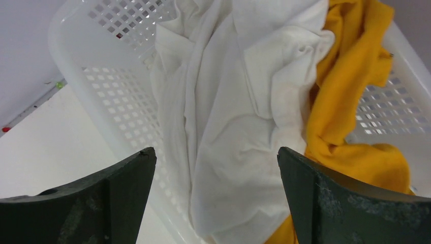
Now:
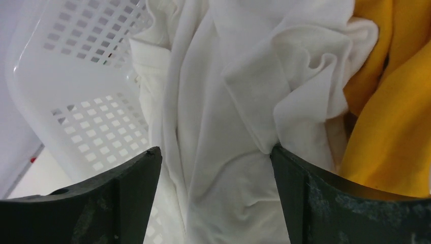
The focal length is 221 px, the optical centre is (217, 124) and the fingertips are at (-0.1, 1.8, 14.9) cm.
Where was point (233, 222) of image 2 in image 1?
[232, 161]
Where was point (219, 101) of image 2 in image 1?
[233, 75]
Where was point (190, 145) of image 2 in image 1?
[205, 104]
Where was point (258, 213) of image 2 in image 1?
[250, 156]
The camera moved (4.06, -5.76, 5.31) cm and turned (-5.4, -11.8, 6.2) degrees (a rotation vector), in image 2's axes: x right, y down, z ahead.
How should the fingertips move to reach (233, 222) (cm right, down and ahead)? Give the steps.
In image 1: (232, 161)
Lens distortion: small
Without the rotation = (232, 161) rotated by (5.4, 11.8, -6.2) degrees = (282, 136)
Parallax in y = 136 − 222 = -86 px
Pixels from centre = 136 − 124 = 12 px
Depth = (focal length × move down − pixels from centre × move ahead) / parallax = (221 × (-5.76) − 12 × 5.31) / (-86) = (-1272.96 − 63.72) / (-86) = -1336.68 / (-86) = 15.5 cm
Right of the camera = (x − centre x) × depth / focal length = (233 − 217) × 15.5 / 221 = 1.1 cm
Down from the camera = (y − centre y) × depth / focal length = (222 − 124) × 15.5 / 221 = 6.9 cm
Offset = (right, down, depth) − fingertips = (1.1, 6.9, 15.5) − (-0.1, 1.8, 14.9) = (1.2, 5.1, 0.6) cm
Would the fingertips close on that exact spot? no
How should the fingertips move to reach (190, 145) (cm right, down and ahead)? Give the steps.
In image 1: (205, 104)
Lens distortion: small
Without the rotation = (205, 104) rotated by (5.4, 11.8, -6.2) degrees = (248, 81)
Parallax in y = 81 − 145 = -64 px
Pixels from centre = 81 − 124 = -43 px
Depth = (focal length × move down − pixels from centre × move ahead) / parallax = (221 × (-5.76) − (-43) × 5.31) / (-64) = (-1272.96 − (-228.33)) / (-64) = -1044.63 / (-64) = 16.3 cm
Right of the camera = (x − centre x) × depth / focal length = (190 − 217) × 16.3 / 221 = -2.0 cm
Down from the camera = (y − centre y) × depth / focal length = (145 − 124) × 16.3 / 221 = 1.5 cm
Offset = (right, down, depth) − fingertips = (-2.0, 1.5, 16.3) − (-0.1, 1.8, 14.9) = (-1.9, -0.3, 1.4) cm
Would the fingertips close on that exact spot? maybe
